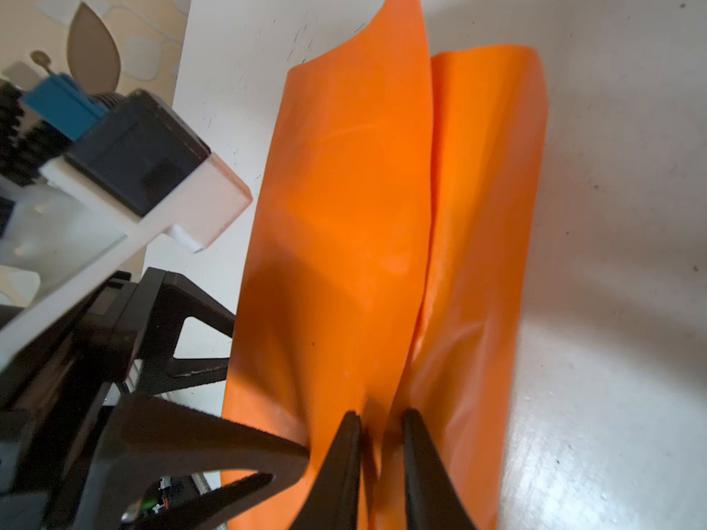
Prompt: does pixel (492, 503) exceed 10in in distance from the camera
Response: No

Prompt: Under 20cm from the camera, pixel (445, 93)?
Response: Yes

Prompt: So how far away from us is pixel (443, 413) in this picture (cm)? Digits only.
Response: 10.0

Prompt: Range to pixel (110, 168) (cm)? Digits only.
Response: 9.3

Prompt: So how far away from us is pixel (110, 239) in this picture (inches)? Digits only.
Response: 4.0

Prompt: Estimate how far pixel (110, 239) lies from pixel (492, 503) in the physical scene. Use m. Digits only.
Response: 0.190

